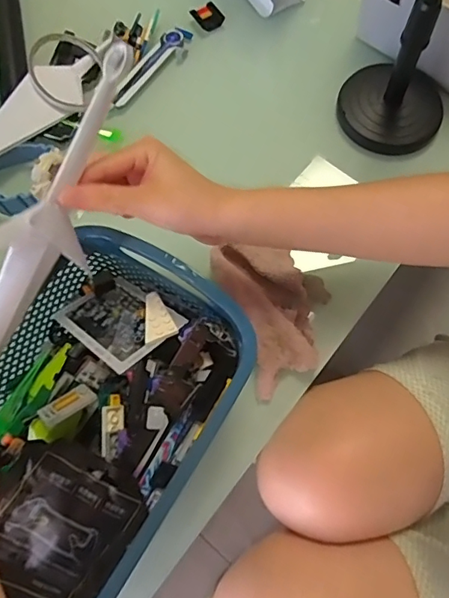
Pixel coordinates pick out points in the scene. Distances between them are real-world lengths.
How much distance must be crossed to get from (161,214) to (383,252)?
16.8 centimetres

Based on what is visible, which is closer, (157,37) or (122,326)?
(122,326)

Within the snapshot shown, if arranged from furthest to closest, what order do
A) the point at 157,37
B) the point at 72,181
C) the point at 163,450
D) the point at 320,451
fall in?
1. the point at 157,37
2. the point at 320,451
3. the point at 163,450
4. the point at 72,181

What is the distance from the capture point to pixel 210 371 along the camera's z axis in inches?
14.10

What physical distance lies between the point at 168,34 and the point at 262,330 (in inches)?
14.52

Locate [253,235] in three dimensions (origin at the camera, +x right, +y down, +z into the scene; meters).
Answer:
(0.023, -0.048, 0.345)

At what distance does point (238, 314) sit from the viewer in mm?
330

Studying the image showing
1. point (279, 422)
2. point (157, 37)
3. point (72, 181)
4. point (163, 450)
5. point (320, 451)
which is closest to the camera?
point (72, 181)

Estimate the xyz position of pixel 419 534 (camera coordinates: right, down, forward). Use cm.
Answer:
(16.6, 19.4, 40.7)

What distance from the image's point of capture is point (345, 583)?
346 millimetres

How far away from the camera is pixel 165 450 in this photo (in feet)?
1.126

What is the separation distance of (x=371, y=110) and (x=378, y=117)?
0.011m

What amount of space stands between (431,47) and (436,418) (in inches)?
14.52

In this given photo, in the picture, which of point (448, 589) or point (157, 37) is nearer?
point (448, 589)

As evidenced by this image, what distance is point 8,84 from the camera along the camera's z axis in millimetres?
514

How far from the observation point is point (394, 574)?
363 millimetres

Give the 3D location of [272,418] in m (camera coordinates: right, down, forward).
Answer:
(0.045, 0.100, 0.423)

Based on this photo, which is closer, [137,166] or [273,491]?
[137,166]

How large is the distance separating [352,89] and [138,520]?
1.436 ft

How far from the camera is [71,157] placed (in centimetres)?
30.5

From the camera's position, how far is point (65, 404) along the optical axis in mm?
328

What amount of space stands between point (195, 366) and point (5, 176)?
0.302 metres

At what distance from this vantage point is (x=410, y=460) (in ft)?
1.230
